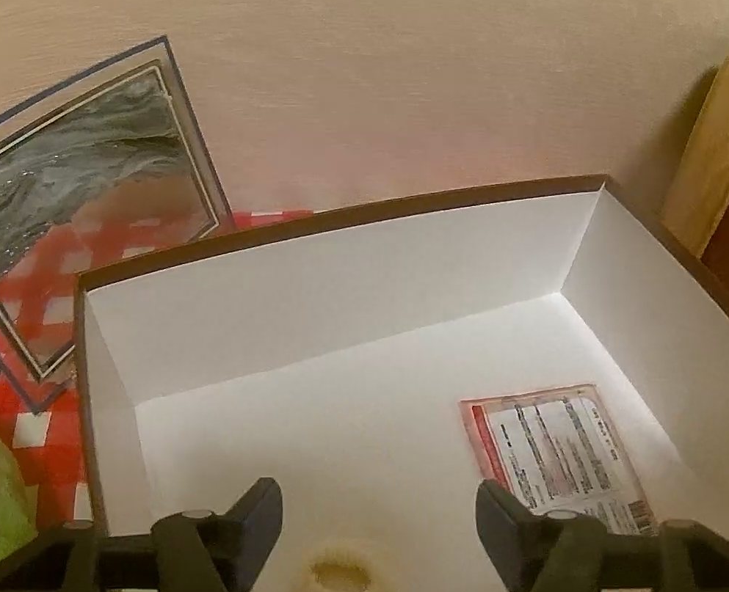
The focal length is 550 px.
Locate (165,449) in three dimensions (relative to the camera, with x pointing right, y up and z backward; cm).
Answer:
(-12.3, -9.1, -31.0)

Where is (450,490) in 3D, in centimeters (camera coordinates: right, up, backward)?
(5.0, -11.3, -30.4)

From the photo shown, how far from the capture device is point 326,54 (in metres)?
0.402

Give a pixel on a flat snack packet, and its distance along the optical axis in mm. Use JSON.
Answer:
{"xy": [558, 460], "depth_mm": 321}

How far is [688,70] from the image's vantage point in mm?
419

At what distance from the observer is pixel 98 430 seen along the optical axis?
209 millimetres

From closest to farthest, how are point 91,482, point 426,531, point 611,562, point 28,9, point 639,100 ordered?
point 611,562
point 91,482
point 426,531
point 28,9
point 639,100

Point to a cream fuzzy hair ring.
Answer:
(345, 579)

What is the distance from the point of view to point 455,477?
31.0 cm

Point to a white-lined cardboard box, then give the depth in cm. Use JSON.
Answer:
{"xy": [323, 302], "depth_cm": 33.3}

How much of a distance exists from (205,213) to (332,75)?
0.149m

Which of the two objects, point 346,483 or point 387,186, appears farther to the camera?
point 387,186

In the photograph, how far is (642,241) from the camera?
0.335 meters

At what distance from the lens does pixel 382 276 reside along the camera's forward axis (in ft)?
1.106

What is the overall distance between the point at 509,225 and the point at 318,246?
0.130 m

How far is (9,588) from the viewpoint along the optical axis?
0.208ft

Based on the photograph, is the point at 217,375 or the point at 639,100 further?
the point at 639,100

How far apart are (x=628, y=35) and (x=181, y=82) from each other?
1.208ft

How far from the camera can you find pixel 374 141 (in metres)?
0.461

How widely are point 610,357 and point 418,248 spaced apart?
17.9 cm
